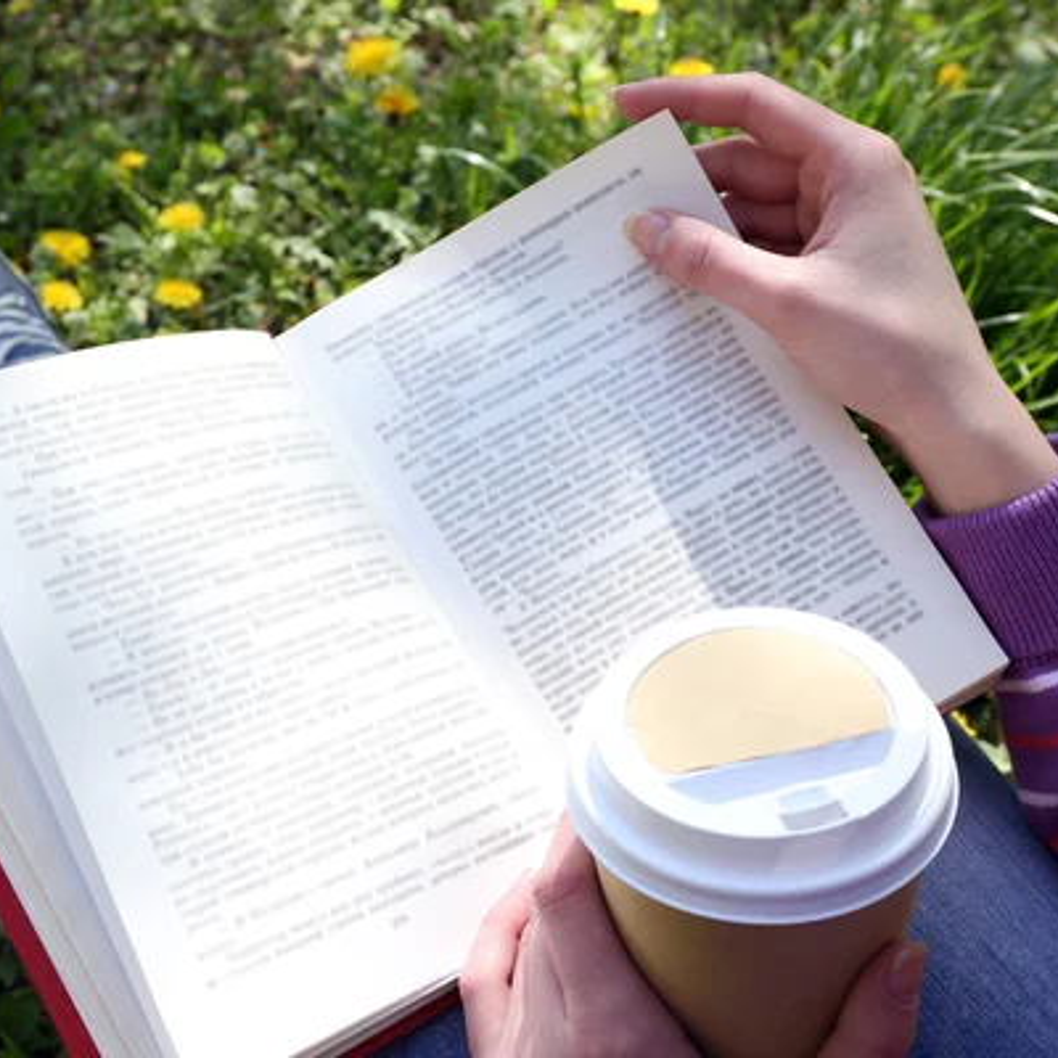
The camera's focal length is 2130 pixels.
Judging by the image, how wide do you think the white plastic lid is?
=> My estimate is 8.3 cm.
